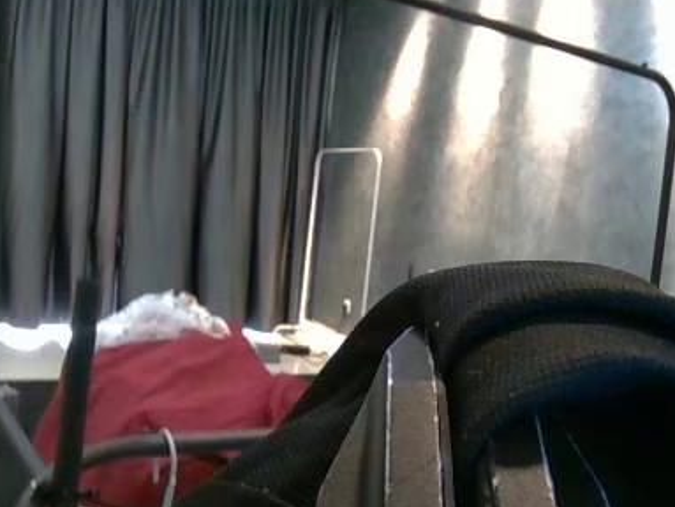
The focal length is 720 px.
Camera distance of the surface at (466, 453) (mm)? Roughly 74 millimetres.
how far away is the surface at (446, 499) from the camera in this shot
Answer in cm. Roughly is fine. 7 centimetres or so.
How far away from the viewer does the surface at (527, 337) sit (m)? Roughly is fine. The depth is 0.09 metres.
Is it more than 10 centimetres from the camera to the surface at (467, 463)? no
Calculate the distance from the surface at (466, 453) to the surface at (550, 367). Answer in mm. They're about 14 millimetres apart.
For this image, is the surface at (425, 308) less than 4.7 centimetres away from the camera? no
